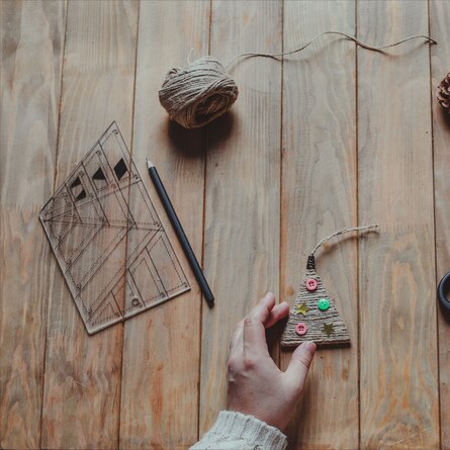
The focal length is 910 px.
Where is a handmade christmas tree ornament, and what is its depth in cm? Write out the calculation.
Pixel: (317, 307)
Edges: (308, 340), (335, 233)
Span in pixels = √((335 − 308)² + (340 − 233)²) = 110 px
Real span ≈ 11.9 cm
Distance from the camera = focal length × real span ÷ span in pixels = 910 × 11.9 ÷ 110 = 98.4 cm
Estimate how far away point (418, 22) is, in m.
1.037
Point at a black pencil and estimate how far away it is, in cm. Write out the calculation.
Pixel: (180, 234)
Edges: (146, 158), (212, 305)
Span in pixels = √((212 − 146)² + (305 − 158)²) = 161 px
Real span ≈ 17.8 cm
Distance from the camera = focal length × real span ÷ span in pixels = 910 × 17.8 ÷ 161 = 100.6 cm
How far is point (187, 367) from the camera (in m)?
0.988
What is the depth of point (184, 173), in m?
1.017
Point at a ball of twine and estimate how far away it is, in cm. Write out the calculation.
Pixel: (197, 93)
Edges: (163, 106), (233, 79)
Span in pixels = √((233 − 163)² + (106 − 79)²) = 75 px
Real span ≈ 8.1 cm
Distance from the camera = focal length × real span ÷ span in pixels = 910 × 8.1 ÷ 75 = 98.3 cm
